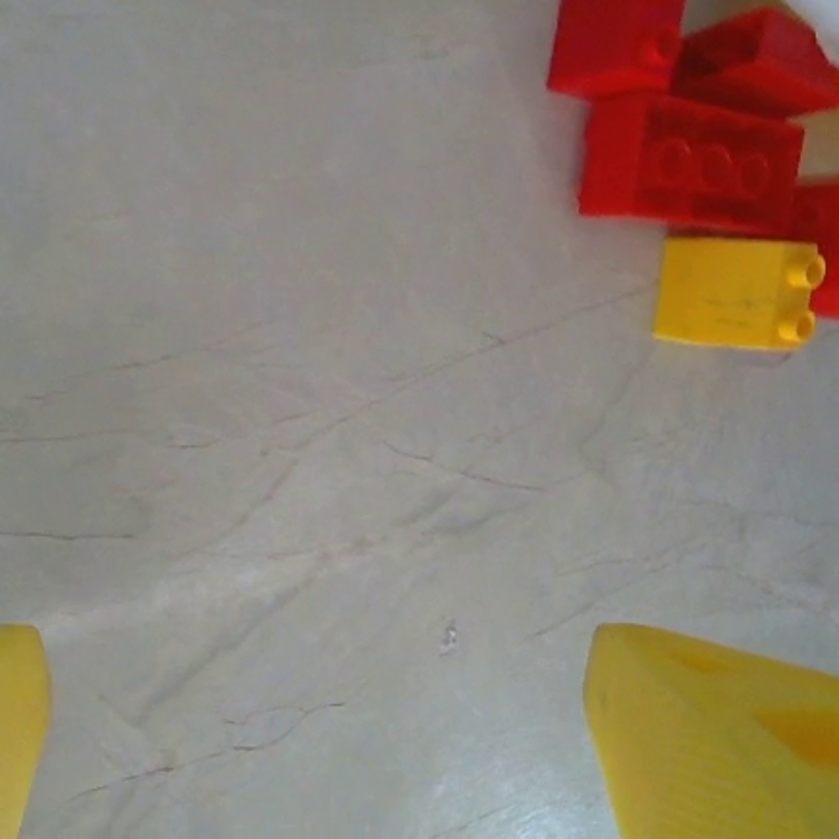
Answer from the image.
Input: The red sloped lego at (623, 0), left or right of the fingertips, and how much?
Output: 8 centimeters to the right
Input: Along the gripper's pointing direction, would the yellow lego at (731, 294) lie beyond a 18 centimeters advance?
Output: no
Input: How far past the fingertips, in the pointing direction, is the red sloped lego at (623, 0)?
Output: about 14 centimeters
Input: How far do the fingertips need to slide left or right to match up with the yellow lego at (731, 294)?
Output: 12 centimeters to the right
